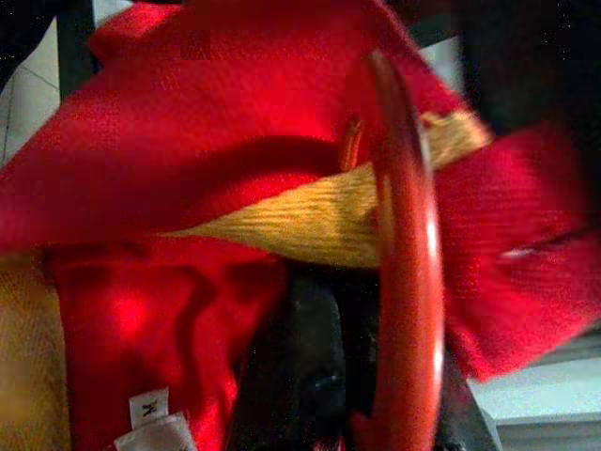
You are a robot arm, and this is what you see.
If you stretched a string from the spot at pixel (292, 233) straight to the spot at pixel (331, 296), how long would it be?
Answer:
Around 13 millimeters
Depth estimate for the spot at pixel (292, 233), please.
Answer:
Around 68 millimeters
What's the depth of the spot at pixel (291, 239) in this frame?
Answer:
Around 68 millimeters
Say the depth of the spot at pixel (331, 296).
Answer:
Around 65 millimeters
